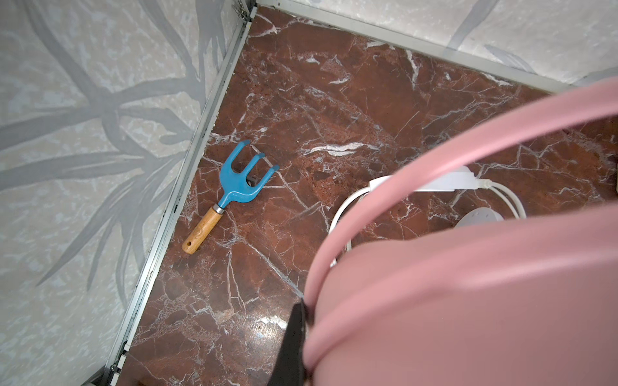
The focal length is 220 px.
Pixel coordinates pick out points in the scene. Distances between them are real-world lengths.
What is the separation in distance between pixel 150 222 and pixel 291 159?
0.289 m

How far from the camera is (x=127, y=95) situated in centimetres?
29.5

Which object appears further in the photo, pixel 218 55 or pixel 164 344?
pixel 218 55

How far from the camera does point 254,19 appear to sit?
394 millimetres

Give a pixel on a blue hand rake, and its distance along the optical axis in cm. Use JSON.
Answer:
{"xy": [240, 180], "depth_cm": 35.0}

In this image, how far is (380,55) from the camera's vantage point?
0.371 meters

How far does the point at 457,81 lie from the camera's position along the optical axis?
357mm

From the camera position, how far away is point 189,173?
1.280ft

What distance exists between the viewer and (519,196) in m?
0.337

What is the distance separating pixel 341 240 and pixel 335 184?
289 mm

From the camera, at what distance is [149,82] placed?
317 millimetres

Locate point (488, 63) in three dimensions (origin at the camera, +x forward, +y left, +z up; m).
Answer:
(0.368, -0.303, 0.205)

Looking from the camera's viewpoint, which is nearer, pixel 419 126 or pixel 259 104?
pixel 419 126

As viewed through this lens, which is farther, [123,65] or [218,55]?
[218,55]

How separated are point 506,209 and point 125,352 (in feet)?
2.149

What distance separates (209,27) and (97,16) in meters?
0.182

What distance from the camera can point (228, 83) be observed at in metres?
0.387

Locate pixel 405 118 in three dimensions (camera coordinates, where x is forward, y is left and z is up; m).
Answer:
(0.360, -0.158, 0.114)
